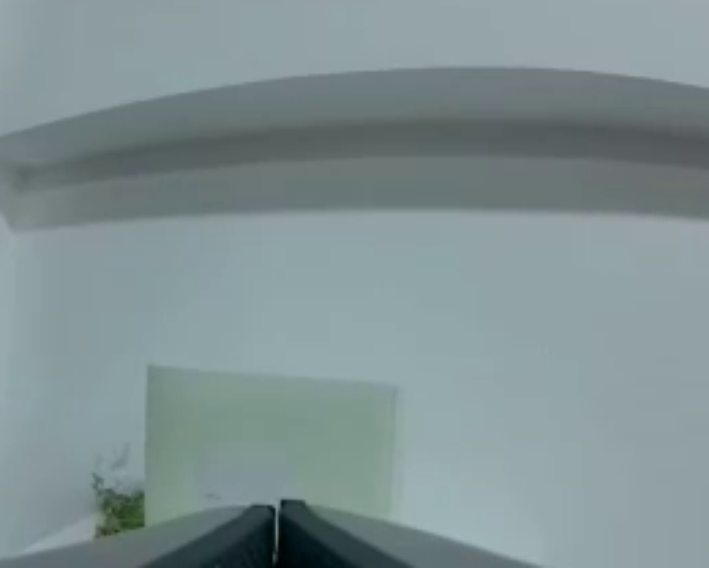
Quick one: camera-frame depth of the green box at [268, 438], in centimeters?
Maybe 31.2 centimeters.

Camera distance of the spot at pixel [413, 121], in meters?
Around 0.701 meters.

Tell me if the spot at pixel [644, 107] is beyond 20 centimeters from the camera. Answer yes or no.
yes

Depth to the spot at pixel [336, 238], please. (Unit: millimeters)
Approximately 685 millimeters.

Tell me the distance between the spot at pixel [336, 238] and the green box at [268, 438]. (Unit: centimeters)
Approximately 42.5 centimeters.

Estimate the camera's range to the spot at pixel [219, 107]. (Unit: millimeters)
630 millimeters.

